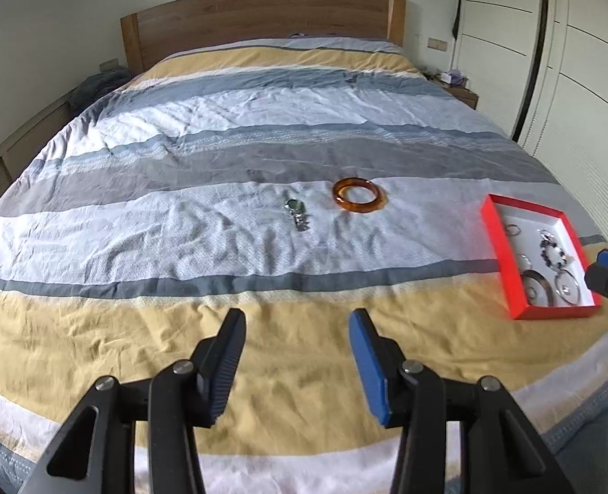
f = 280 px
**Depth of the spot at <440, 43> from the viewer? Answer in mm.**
1432 mm

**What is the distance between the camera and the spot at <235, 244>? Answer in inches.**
13.3 in

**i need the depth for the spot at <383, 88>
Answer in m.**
0.887 m

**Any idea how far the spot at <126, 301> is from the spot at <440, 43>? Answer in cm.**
232.1 cm

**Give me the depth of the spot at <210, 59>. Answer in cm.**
107.7 cm

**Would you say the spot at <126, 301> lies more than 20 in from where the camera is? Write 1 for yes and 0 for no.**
0

